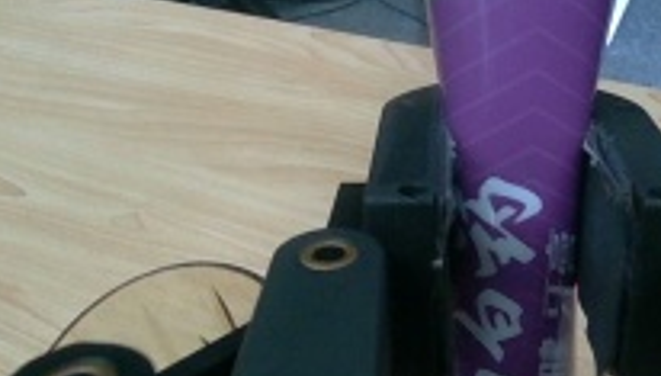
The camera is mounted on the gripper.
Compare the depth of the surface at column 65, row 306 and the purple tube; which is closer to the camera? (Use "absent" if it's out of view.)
the purple tube
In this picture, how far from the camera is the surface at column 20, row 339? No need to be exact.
36 centimetres
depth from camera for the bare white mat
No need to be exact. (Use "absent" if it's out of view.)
absent
